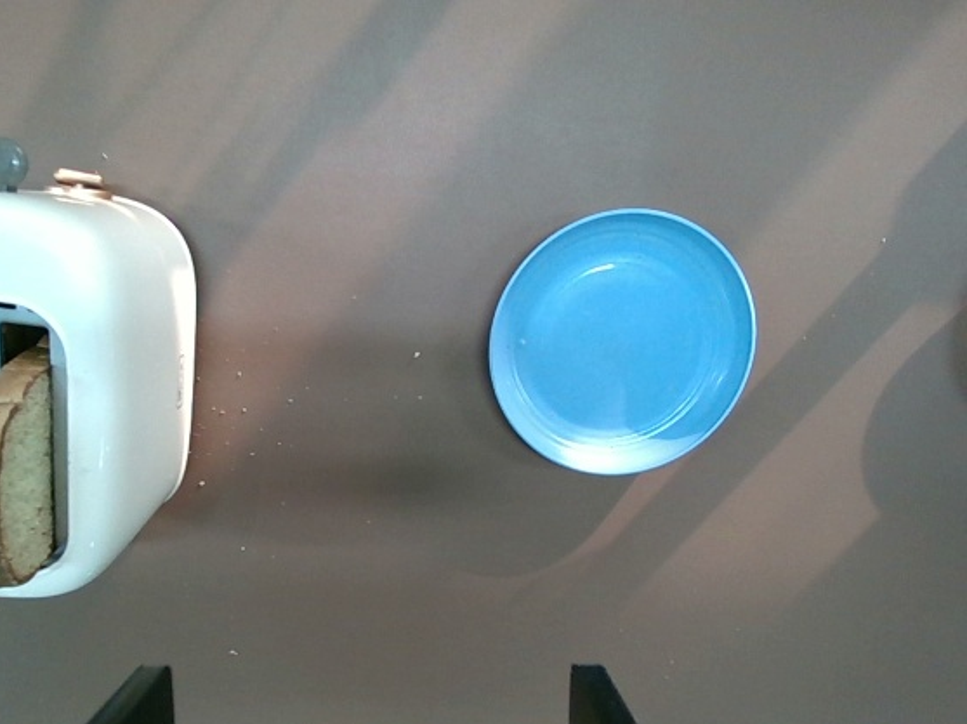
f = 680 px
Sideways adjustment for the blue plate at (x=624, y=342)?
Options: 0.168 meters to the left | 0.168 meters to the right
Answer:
0.168 meters to the right
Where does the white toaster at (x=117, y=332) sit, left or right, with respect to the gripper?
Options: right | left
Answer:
left
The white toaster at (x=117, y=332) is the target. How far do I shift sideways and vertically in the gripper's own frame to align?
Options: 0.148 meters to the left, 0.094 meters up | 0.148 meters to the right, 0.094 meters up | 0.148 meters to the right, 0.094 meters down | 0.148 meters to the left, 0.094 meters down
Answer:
0.148 meters to the left, 0.094 meters up
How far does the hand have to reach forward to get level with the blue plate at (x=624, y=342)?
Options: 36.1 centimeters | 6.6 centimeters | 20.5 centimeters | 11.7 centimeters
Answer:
36.1 centimeters
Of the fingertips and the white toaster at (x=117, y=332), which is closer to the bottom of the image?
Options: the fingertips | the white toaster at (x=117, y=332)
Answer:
the fingertips
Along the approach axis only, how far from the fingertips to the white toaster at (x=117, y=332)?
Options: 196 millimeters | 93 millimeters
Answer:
196 millimeters
